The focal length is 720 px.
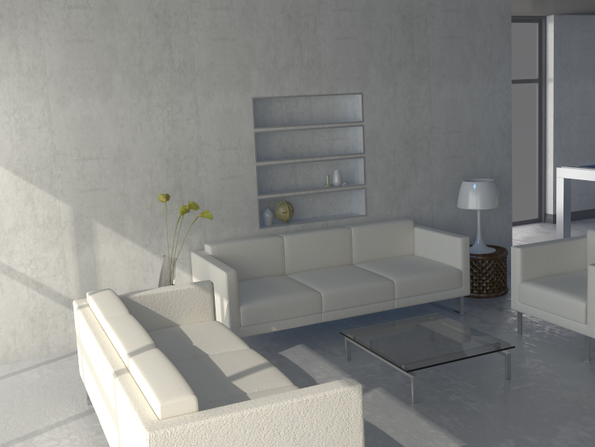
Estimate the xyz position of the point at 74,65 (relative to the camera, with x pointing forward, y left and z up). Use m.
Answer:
(4.74, 1.48, 1.05)

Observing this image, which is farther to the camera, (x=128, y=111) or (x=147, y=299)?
(x=128, y=111)

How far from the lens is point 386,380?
419 cm

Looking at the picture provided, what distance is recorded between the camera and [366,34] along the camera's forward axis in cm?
559

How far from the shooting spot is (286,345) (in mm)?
4868

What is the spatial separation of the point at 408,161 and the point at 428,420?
2731mm

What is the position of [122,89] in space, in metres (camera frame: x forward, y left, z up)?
(4.89, 1.20, 0.92)

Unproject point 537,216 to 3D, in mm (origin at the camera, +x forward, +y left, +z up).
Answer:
(8925, -2994, 92)

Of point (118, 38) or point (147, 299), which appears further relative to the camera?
point (118, 38)

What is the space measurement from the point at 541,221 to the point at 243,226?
496cm

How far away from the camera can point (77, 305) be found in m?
3.91

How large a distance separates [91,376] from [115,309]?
348 millimetres

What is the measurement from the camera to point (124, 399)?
104 inches

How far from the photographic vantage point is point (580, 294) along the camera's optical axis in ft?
14.4

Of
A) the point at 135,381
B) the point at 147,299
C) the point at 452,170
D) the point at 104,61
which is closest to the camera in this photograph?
the point at 135,381

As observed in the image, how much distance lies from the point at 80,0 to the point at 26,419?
2.65m

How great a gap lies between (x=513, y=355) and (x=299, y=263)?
1678 mm

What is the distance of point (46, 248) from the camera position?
4.83 m

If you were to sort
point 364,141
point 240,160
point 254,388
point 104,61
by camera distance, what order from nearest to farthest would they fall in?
point 254,388 < point 104,61 < point 240,160 < point 364,141

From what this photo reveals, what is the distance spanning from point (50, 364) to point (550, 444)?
3.12m

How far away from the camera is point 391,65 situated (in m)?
5.72

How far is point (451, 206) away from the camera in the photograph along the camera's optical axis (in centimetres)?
615

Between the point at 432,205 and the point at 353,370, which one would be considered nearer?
the point at 353,370
